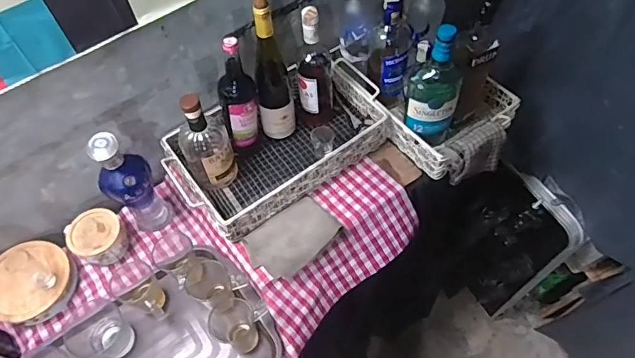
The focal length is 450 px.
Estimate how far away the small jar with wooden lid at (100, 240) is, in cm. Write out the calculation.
Edges: (64, 237), (128, 237)
Actual span ≈ 12.6 cm
Apparent span = 128 − 64 = 64 px
Distance = focal length × actual span ÷ apparent span = 450 × 12.6 ÷ 64 = 88.6 cm
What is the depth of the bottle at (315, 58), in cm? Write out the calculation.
Edges: (307, 6), (317, 126)
Actual span ≈ 24.7 cm
Apparent span = √((317 − 307)² + (126 − 6)²) = 120 px
Distance = focal length × actual span ÷ apparent span = 450 × 24.7 ÷ 120 = 92.6 cm
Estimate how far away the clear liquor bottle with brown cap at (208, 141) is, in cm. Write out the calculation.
Edges: (182, 96), (225, 186)
Actual span ≈ 19.2 cm
Apparent span = √((225 − 182)² + (186 − 96)²) = 100 px
Distance = focal length × actual span ÷ apparent span = 450 × 19.2 ÷ 100 = 86.4 cm
